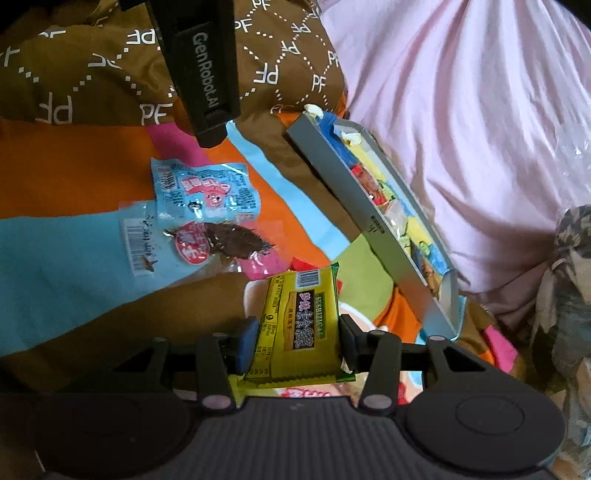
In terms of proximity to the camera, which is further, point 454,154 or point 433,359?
point 454,154

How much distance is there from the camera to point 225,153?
23.8 cm

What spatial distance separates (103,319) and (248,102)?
0.912 feet

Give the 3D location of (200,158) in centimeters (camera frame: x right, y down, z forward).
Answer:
(-8.5, -8.5, 21.7)

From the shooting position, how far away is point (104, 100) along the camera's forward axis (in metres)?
0.14

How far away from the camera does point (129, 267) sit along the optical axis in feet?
0.43

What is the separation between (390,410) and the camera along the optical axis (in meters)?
0.05

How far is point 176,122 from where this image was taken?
215mm

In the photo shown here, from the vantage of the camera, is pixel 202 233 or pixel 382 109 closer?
pixel 202 233

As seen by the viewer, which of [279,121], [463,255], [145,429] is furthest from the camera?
[463,255]

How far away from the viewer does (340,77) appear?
1.207 ft

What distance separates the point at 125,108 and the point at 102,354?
0.18 m

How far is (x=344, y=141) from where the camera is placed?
45.0 centimetres

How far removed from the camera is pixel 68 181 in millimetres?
113

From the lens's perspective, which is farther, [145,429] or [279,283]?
[279,283]

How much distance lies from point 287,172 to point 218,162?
0.307 ft

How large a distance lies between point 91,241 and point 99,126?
0.317 ft

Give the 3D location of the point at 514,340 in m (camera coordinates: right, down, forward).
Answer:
(0.510, 0.198, 0.472)

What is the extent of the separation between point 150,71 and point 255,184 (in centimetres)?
15.1

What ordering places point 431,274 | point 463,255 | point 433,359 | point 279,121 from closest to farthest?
1. point 433,359
2. point 279,121
3. point 431,274
4. point 463,255

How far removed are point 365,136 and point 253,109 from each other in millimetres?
278

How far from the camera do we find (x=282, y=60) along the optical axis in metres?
0.27

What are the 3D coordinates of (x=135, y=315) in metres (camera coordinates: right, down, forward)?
(-0.082, 0.030, 0.118)
